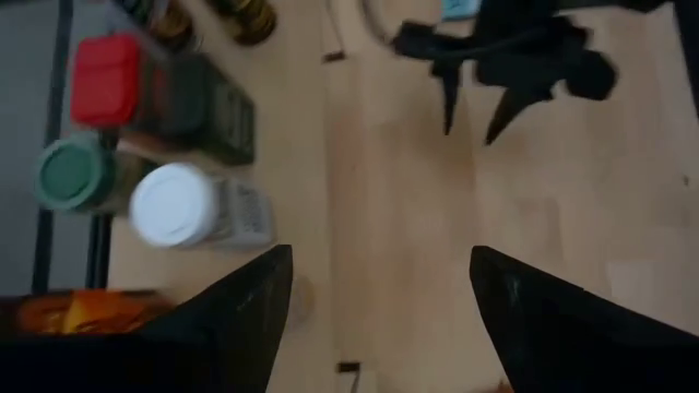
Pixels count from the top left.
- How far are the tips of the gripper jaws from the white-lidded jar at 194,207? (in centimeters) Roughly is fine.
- 12 cm
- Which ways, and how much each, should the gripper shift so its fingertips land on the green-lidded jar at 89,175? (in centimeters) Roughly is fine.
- left 16 cm, up 0 cm, forward 9 cm
